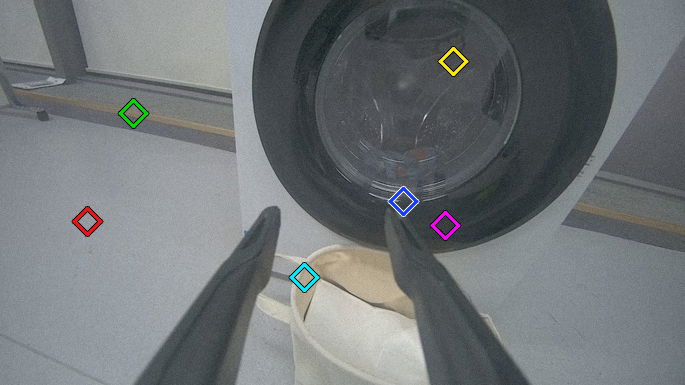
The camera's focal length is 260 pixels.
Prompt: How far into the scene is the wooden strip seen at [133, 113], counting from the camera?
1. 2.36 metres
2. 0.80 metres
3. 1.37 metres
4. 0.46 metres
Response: 3.

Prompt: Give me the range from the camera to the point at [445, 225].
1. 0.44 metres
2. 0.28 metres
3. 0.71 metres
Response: 1.

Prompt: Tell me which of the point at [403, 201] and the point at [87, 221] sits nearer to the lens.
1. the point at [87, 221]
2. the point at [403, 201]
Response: 2.

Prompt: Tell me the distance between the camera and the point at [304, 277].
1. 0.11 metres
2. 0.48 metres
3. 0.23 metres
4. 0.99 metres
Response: 2.

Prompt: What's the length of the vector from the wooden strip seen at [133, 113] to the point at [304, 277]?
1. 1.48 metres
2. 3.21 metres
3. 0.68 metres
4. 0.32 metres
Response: 1.

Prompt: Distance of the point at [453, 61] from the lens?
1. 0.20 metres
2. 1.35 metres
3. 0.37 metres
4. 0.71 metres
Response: 3.

